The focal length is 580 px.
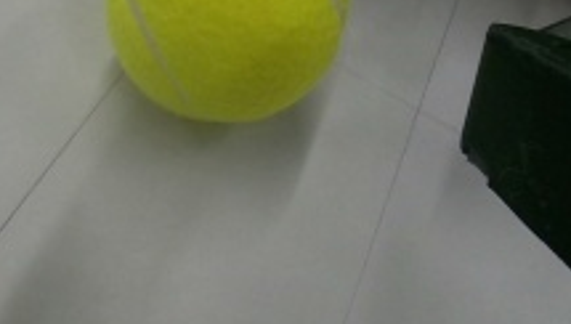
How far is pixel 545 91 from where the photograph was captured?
0.085m

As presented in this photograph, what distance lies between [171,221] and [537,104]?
104mm

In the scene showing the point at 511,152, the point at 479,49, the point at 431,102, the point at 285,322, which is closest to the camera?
the point at 511,152

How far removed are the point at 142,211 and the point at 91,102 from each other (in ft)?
0.125

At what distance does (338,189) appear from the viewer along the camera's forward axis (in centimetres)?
18.9

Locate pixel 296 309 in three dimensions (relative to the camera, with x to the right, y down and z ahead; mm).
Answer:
(2, 40, 166)

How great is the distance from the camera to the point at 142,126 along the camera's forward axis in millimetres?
172

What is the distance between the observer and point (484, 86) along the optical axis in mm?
97

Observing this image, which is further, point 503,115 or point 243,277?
point 243,277

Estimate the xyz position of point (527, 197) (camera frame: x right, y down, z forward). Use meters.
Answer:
(0.034, 0.005, 0.092)

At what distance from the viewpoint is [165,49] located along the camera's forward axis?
0.137 metres

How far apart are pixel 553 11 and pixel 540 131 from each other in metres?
0.212

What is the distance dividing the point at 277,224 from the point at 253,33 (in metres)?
0.064

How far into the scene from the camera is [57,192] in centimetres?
15.3

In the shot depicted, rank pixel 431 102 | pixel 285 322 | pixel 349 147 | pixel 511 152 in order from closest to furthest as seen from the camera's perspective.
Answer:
pixel 511 152 < pixel 285 322 < pixel 349 147 < pixel 431 102

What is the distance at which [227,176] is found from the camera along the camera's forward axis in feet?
0.577

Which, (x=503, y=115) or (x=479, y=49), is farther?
(x=479, y=49)

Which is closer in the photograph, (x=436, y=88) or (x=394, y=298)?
(x=394, y=298)

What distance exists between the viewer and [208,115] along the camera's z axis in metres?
0.154

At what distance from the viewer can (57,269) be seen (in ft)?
0.475

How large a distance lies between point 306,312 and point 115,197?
6.1 centimetres

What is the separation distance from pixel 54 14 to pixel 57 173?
0.058 metres

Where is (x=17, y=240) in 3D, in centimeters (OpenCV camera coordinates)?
(-7.0, 2.1, 14.4)
